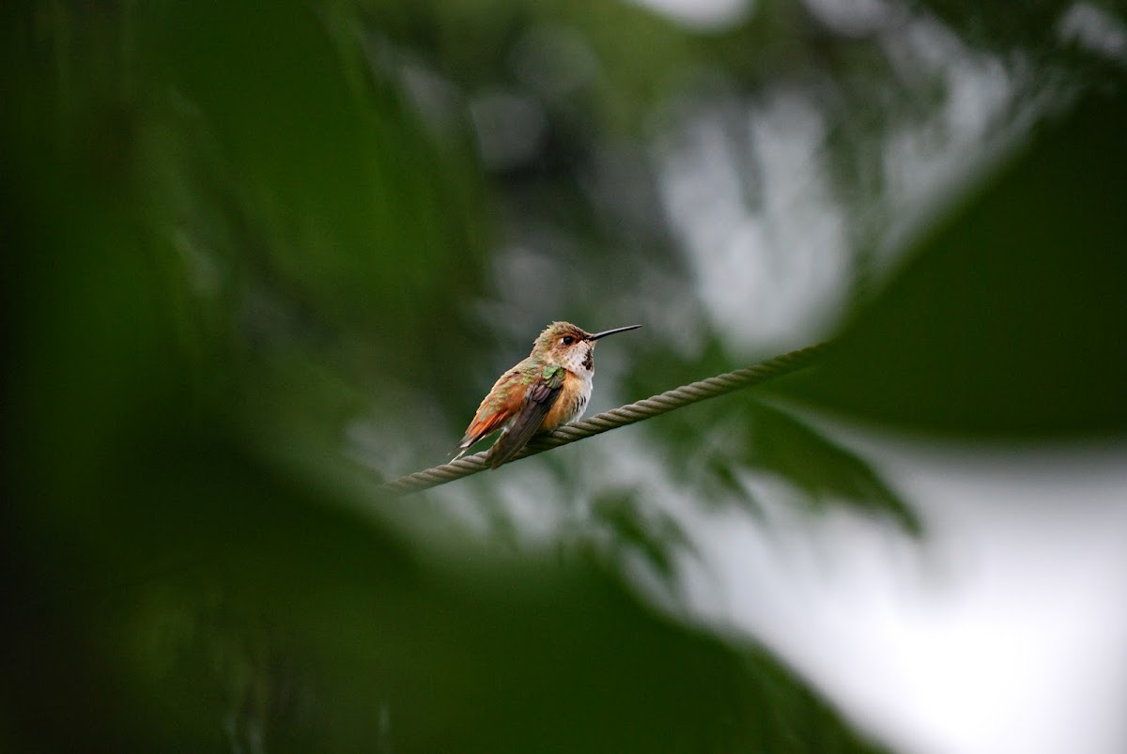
<question>Tell me the distance from the camera to the hummingbird @ (537, 390). Answer in a sentence.</question>
<answer>I'd estimate 579 millimeters.</answer>
<question>Tell me the distance from the camera to the surface at (36, 99). Answer in a sentence.</question>
<answer>I'd estimate 266 millimeters.</answer>
<question>Tell me the distance from the camera to the surface at (1052, 414). Answer in a sentence.</question>
<answer>I'd estimate 236 millimeters.</answer>
<question>Tell me the distance from the camera to the surface at (1005, 315). Answer in a sentence.</question>
<answer>I'd estimate 238 millimeters.</answer>
<question>Tell me the distance from the camera to the surface at (87, 242). Answer in a sentence.</question>
<answer>I'd estimate 262 millimeters.</answer>
<question>Estimate how far the surface at (87, 242) lies from the hummingbird @ (537, 390) in the physical scene. Tell me briefly.</question>
<answer>Around 325 millimeters.</answer>
<question>What is the distance between the surface at (1005, 315) and the surface at (36, 99), measured point to point? Tell me briefly.</question>
<answer>Approximately 154 millimeters.</answer>
